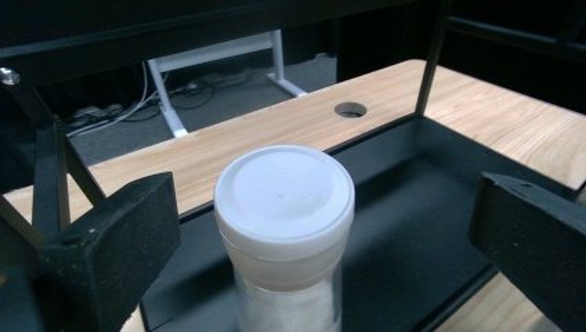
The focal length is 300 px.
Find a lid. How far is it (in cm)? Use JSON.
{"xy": [284, 195], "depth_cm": 11.6}
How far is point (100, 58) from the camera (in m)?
0.176
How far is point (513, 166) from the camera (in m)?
0.328
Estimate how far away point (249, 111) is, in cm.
169.4
